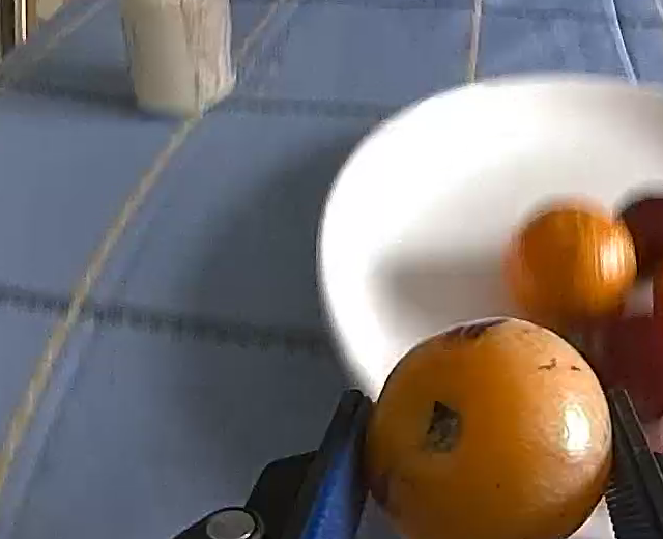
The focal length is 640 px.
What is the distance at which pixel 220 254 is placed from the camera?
27.8 centimetres

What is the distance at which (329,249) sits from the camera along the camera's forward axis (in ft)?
0.725

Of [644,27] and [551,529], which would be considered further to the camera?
[644,27]

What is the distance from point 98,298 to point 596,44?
1.215 feet

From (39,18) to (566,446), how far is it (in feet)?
4.939

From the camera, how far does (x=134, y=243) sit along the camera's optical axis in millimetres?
285

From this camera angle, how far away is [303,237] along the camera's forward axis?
0.282 m

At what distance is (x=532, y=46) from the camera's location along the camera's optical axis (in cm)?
40.9

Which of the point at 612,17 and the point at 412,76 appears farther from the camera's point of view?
the point at 612,17

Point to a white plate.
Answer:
(443, 182)

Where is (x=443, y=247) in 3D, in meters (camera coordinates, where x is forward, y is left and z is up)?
(0.260, -0.046, 0.009)

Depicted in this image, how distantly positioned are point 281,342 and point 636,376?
5.09 inches

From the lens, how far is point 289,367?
23.3cm

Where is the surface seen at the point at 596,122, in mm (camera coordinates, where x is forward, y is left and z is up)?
(299, -133, 76)

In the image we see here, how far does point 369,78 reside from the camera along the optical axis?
0.382 m

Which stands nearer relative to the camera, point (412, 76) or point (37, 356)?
point (37, 356)

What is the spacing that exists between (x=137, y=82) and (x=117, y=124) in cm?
2.7

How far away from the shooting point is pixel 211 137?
0.343 meters
